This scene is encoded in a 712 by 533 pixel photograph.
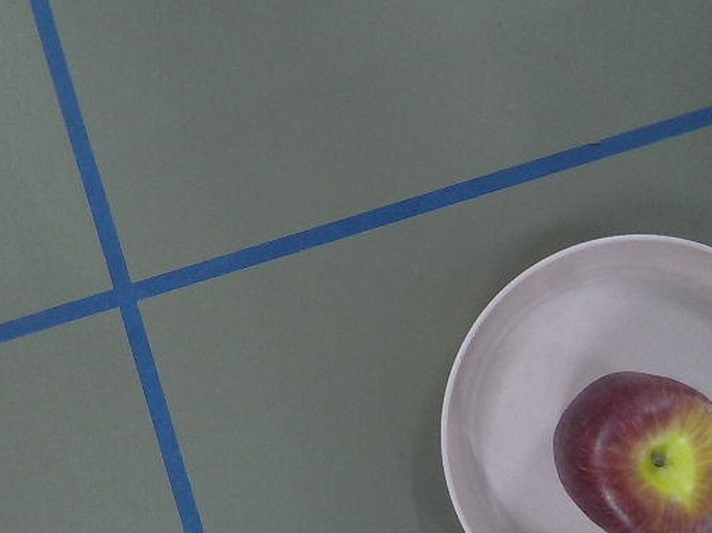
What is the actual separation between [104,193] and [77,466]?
0.15m

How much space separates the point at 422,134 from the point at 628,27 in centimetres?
12.7

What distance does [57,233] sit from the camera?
38.5 centimetres

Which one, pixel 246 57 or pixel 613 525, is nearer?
pixel 613 525

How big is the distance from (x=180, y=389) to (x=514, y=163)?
0.21 metres

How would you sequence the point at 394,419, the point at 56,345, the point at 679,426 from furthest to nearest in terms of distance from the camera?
the point at 56,345
the point at 394,419
the point at 679,426

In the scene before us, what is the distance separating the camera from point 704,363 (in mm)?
333

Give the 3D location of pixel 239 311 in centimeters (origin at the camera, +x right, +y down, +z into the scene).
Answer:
(-6.1, 2.4, 37.0)

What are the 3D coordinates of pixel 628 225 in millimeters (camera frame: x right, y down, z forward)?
(145, -22, 350)

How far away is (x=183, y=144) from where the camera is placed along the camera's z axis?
0.38 meters

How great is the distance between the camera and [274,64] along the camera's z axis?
1.244 ft

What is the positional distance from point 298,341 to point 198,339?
0.05m

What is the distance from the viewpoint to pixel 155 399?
372 millimetres

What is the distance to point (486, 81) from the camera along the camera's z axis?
1.197ft

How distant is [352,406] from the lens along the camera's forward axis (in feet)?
1.18

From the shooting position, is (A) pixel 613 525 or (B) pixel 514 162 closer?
(A) pixel 613 525

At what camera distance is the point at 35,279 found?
0.39 m

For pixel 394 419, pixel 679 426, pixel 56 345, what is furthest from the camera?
pixel 56 345

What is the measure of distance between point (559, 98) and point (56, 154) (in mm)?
273

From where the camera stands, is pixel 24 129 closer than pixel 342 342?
No

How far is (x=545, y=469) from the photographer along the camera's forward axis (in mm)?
340

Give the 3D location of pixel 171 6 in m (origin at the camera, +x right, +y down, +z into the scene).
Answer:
(-0.100, -0.142, 0.389)

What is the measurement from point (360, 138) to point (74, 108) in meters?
0.16
